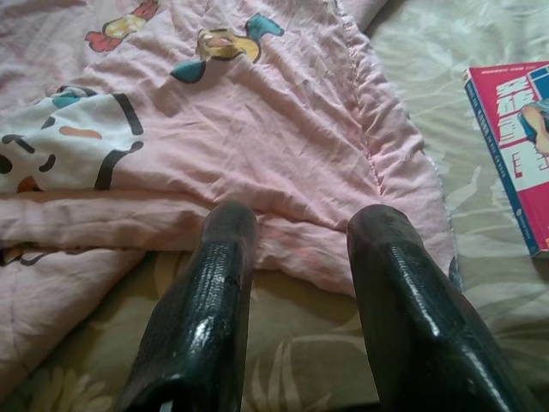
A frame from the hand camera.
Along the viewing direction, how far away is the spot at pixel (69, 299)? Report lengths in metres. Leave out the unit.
0.203

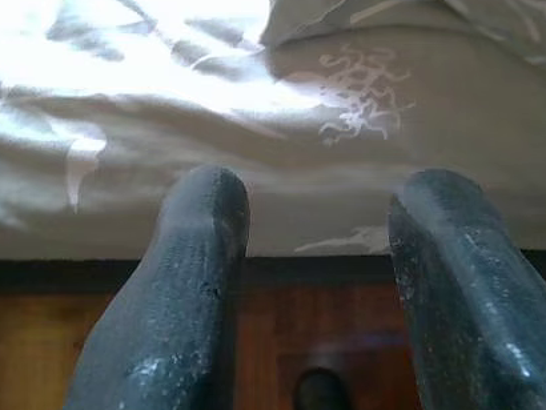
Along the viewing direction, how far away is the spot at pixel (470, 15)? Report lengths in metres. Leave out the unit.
0.218

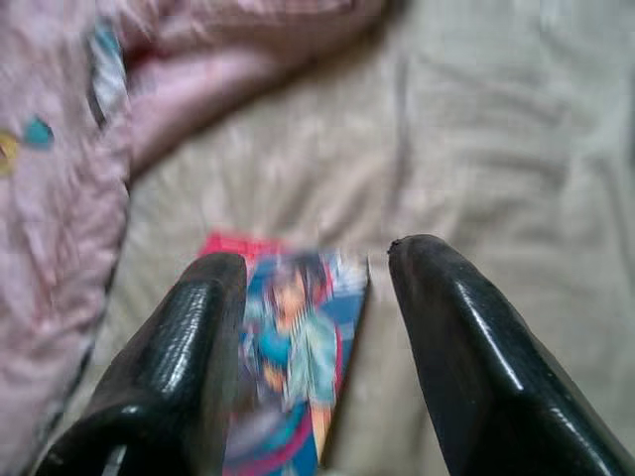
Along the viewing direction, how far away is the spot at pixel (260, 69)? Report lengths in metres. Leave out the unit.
0.367

